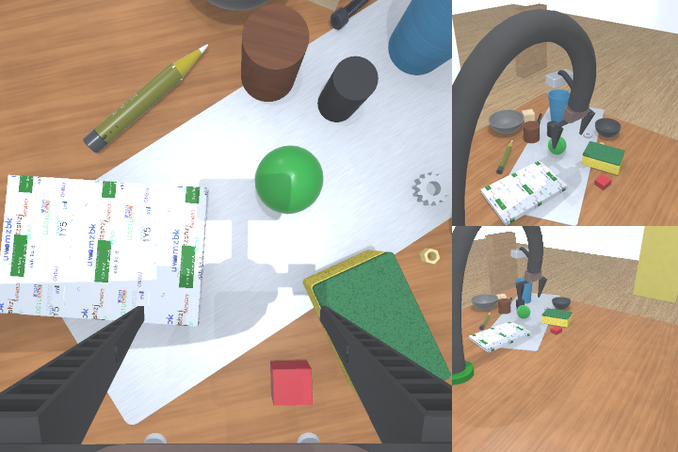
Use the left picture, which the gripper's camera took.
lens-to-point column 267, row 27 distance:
0.217 metres
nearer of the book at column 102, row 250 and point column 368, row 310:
point column 368, row 310
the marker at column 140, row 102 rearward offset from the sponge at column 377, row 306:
0.041 metres
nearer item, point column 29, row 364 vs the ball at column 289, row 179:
the ball at column 289, row 179
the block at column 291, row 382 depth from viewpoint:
0.240 metres
